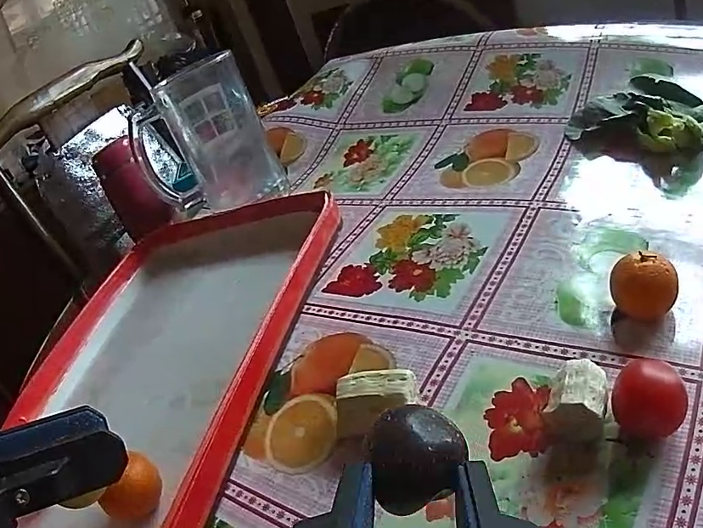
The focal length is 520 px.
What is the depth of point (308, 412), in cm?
25.9
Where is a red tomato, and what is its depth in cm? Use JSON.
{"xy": [649, 390], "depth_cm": 18.3}
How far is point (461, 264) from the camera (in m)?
0.311
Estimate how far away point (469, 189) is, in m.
0.375
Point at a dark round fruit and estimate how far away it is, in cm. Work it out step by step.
Position in the image: (413, 447)
Endpoints: (407, 405), (427, 503)
Size in the image = sqrt((427 - 407)^2 + (503 - 405)^2) = 100 px
True size: about 2.5 cm
Depth = focal length * true size / size in the image = 520 * 2.5 / 100 = 13.0 cm
